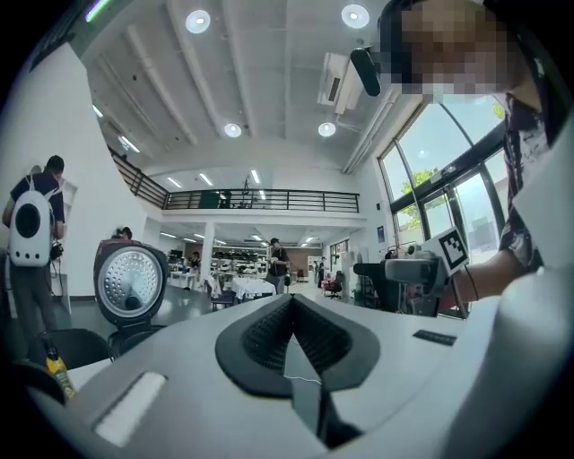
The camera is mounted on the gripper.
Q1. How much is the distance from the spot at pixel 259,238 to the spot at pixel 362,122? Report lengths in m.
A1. About 6.58 meters

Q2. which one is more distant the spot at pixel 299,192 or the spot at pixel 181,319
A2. The spot at pixel 299,192

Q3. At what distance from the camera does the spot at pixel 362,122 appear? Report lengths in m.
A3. About 3.65 meters

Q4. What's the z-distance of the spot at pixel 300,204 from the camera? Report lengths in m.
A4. About 4.78 meters

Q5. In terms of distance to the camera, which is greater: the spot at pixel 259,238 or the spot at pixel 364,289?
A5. The spot at pixel 259,238

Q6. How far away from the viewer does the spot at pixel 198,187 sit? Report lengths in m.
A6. About 7.34 meters

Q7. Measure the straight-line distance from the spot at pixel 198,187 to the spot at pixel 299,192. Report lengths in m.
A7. About 6.58 meters

